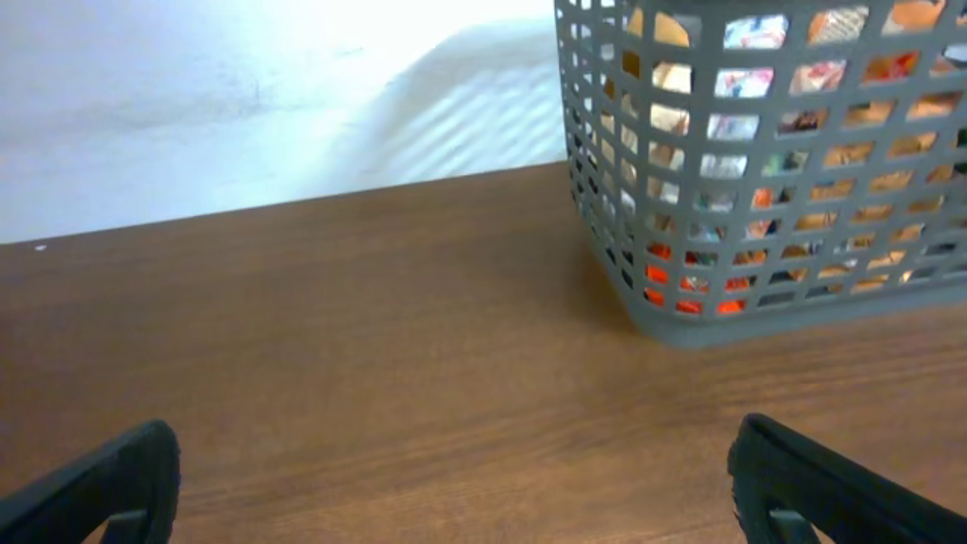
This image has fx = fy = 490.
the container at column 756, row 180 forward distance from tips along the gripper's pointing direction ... 19.1 centimetres.
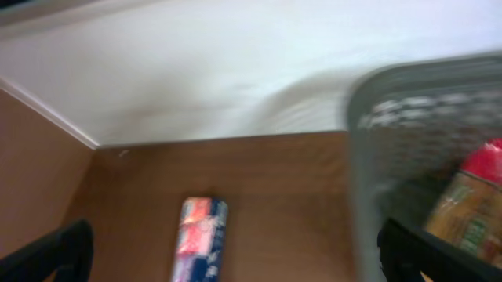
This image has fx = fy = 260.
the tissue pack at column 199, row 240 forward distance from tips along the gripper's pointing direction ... 27.3 centimetres.
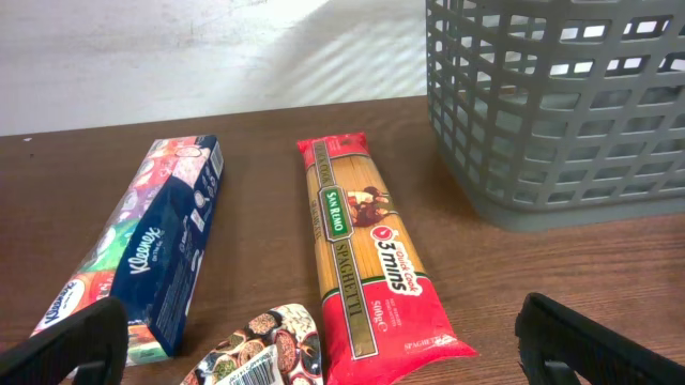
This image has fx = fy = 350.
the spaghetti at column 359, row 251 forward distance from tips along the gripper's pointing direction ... 16.8 centimetres.
